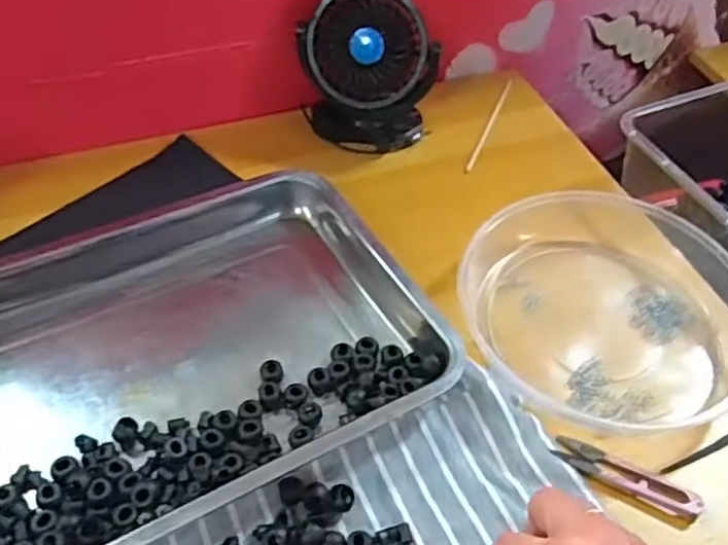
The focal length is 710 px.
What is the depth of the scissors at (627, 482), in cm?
47.9
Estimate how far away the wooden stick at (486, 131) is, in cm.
72.3
